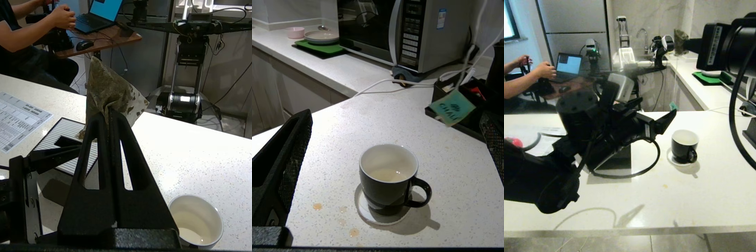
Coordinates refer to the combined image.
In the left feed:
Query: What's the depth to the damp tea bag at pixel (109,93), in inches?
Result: ~5.9 in.
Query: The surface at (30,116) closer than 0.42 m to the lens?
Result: Nope.
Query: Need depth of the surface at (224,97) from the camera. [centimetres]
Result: ~175.4 cm.
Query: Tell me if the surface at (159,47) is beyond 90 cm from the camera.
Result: Yep.
